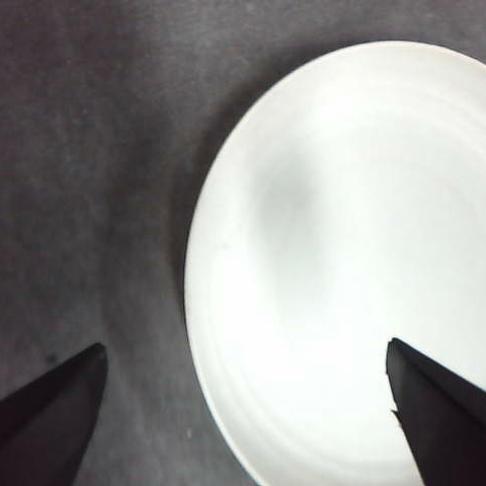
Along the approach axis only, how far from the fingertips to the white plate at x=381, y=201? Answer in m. 0.100 metres
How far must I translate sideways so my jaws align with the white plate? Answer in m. 0.060 metres right
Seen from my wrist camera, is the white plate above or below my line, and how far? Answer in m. 0.015 metres up
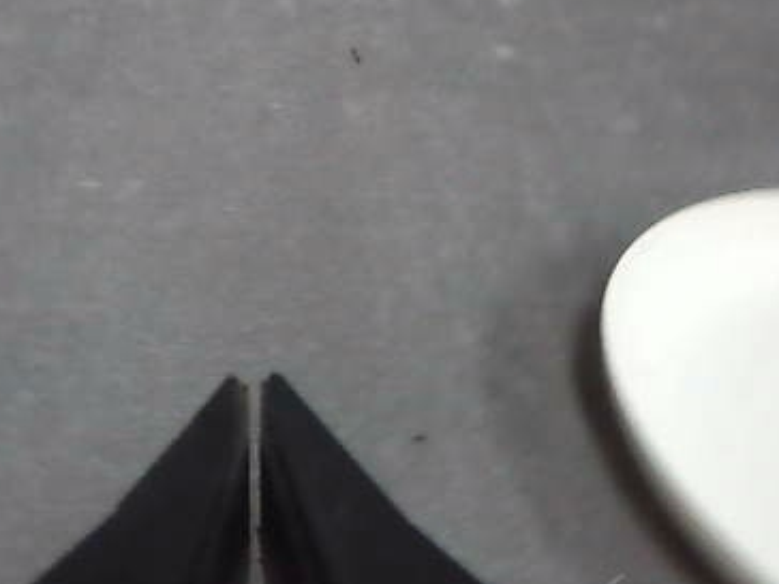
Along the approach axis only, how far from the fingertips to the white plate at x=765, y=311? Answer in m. 0.179 metres
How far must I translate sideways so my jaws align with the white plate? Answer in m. 0.166 metres right
